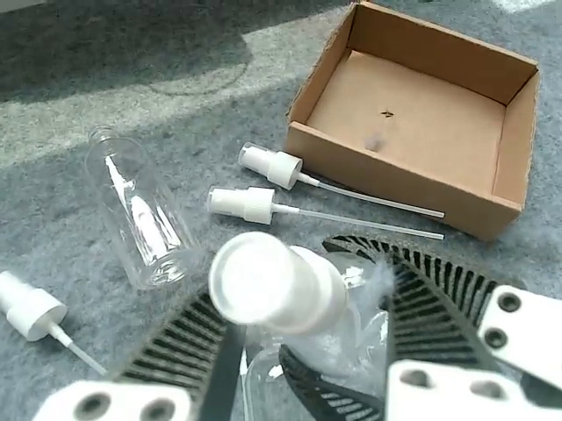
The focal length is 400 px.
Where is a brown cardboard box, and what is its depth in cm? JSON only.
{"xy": [412, 123], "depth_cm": 31.3}
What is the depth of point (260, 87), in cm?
32.1
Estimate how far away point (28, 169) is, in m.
0.263
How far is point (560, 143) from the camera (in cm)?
32.0
